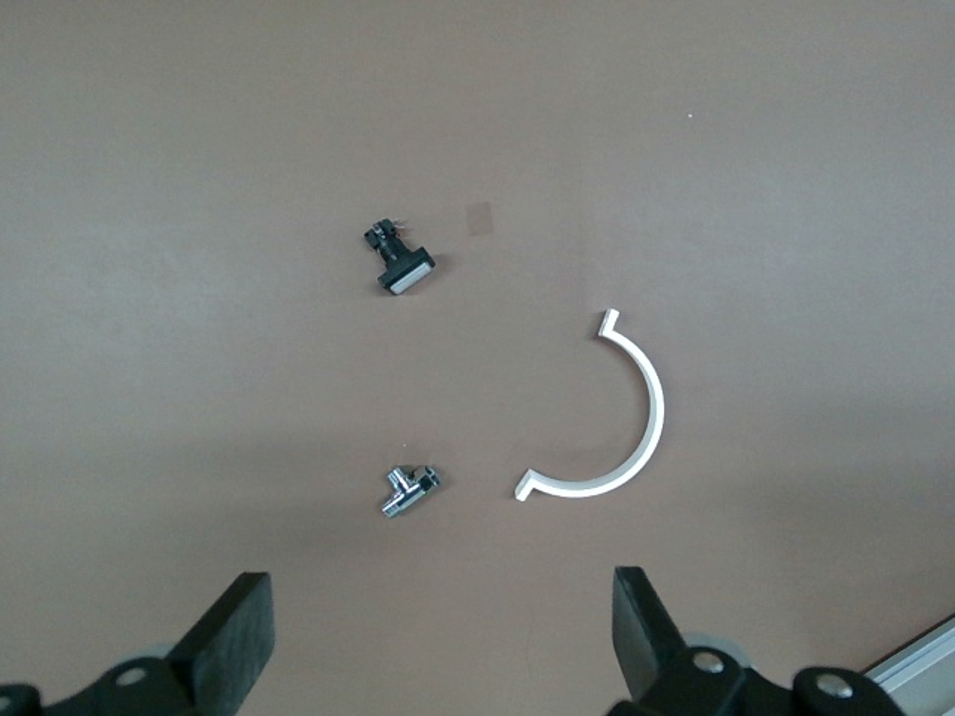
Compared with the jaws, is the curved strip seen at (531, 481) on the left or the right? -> The answer is right.
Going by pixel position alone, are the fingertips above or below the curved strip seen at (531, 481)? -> The fingertips appear below the curved strip seen at (531, 481) in the image.
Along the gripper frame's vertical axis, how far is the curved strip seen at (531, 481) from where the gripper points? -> It's 7.8 centimetres down.
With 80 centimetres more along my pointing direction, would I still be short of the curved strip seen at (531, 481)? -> No
